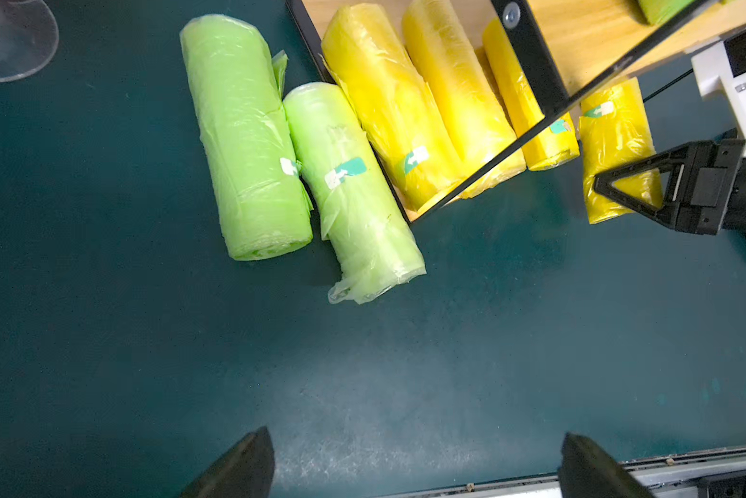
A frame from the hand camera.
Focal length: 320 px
What lateral and vertical jog brings the TCP onto the line toward the black post @ x=534, y=67? Answer in m. Return JSON. Count right and up as positive.
=> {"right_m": 0.043, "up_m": 0.097}
What lateral and vertical jog brings the TCP onto the line toward the yellow roll @ x=614, y=129? Answer in m. Return JSON. Positive means right and up.
=> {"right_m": 0.180, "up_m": 0.063}
What lateral and vertical jog brings the TCP onto the line toward the shelved yellow rolls @ x=395, y=107? Answer in m. Return JSON. Count right and up as positive.
=> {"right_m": -0.015, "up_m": 0.081}
